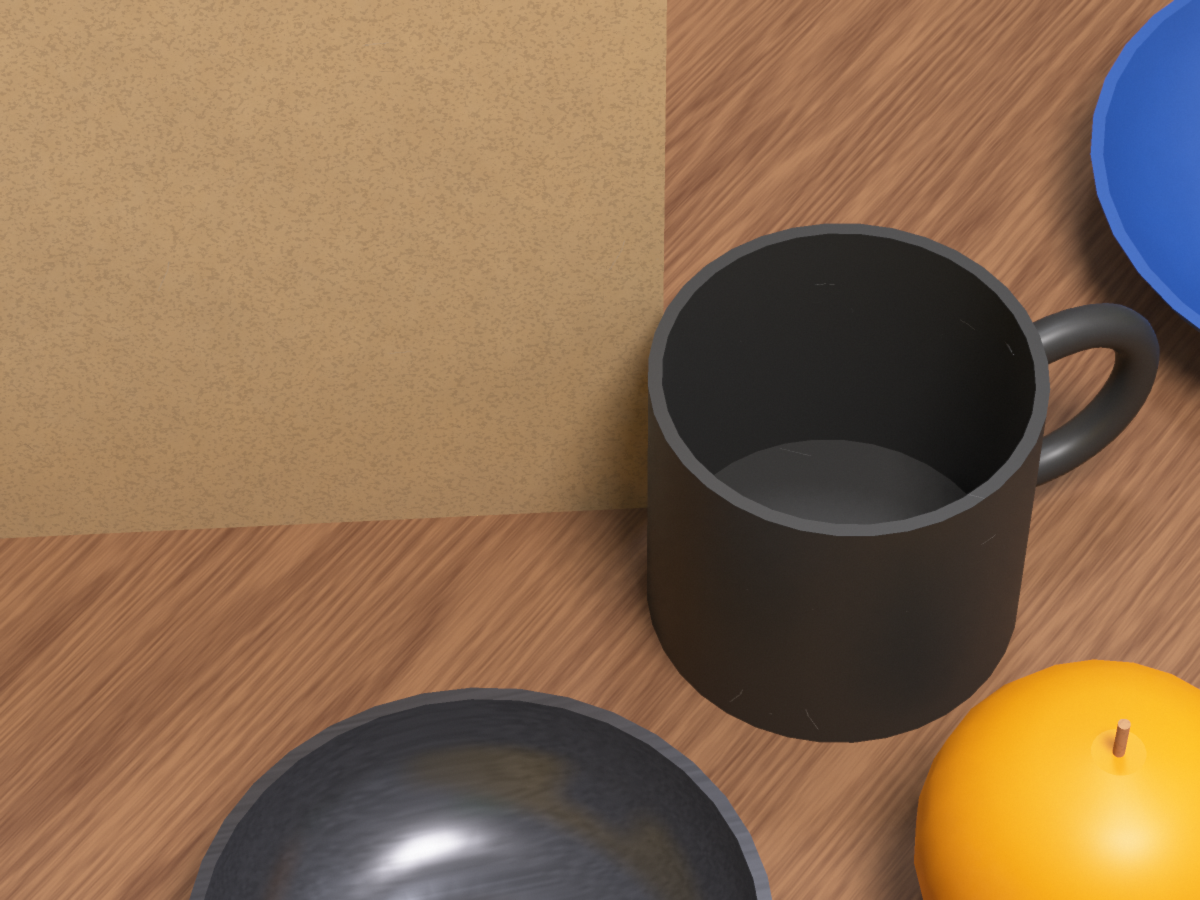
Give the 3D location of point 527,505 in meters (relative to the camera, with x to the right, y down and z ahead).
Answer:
(-0.017, 0.013, 0.835)

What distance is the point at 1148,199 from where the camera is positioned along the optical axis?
2.871 ft

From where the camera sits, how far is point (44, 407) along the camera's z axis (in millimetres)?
796

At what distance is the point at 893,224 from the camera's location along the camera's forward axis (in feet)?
2.92

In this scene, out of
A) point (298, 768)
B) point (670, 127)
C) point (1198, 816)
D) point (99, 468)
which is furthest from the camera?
point (670, 127)

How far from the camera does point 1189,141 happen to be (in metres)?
0.89

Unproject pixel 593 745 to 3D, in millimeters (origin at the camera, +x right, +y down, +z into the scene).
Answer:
(-1, 63, 768)

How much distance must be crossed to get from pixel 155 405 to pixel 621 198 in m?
0.12

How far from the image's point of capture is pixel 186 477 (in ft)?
2.69

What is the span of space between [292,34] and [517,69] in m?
0.05

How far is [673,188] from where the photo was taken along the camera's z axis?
899mm

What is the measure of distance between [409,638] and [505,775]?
0.05 meters

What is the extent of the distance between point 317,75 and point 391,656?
0.509 ft

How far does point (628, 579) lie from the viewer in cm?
82.5

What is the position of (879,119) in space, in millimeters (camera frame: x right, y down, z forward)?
(71, -84, 913)

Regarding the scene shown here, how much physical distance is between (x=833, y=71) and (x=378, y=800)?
10.01 inches

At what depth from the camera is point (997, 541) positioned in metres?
0.76

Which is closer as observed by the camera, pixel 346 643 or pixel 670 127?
pixel 346 643

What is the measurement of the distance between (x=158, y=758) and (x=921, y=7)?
0.969 feet

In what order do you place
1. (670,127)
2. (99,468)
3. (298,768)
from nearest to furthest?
1. (298,768)
2. (99,468)
3. (670,127)

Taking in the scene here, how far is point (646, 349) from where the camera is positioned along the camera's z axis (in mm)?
791

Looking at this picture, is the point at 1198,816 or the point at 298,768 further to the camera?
the point at 298,768

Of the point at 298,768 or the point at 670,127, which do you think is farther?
the point at 670,127
